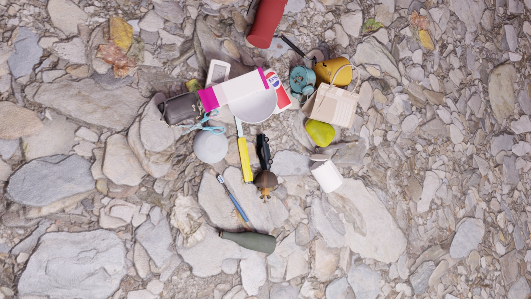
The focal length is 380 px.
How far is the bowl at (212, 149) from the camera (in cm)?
110.2
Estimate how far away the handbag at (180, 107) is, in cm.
106.4
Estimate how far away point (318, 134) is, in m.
1.231
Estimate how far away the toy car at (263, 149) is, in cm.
116.7
